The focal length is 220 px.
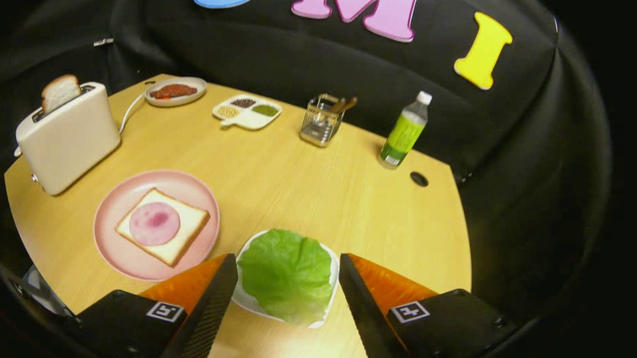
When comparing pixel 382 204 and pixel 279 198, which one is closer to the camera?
pixel 279 198

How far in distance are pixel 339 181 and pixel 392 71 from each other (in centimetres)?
40.0

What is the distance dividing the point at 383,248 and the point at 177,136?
0.493 metres

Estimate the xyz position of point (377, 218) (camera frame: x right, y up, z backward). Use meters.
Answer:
(0.107, -0.081, -0.383)

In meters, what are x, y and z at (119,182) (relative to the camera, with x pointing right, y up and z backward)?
(-0.368, -0.012, -0.290)

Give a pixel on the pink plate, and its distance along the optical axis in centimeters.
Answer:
(116, 255), 18.9 centimeters

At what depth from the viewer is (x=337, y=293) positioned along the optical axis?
26.4 centimetres

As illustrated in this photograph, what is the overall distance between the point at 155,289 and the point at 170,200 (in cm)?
24.0

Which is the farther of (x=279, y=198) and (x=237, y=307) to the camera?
(x=279, y=198)

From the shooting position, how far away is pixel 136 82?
697mm

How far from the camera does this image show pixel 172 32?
51.2 centimetres

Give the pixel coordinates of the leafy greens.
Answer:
(287, 273)

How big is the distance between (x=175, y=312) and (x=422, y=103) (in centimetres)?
49.9

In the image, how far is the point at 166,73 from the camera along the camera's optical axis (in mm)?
676

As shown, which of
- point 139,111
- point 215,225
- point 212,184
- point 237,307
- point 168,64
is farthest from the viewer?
point 168,64

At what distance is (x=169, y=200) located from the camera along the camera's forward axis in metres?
0.274

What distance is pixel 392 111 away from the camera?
2.049 feet

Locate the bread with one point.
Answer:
(163, 226)

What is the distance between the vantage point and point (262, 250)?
0.893ft

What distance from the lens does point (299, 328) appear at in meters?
0.219
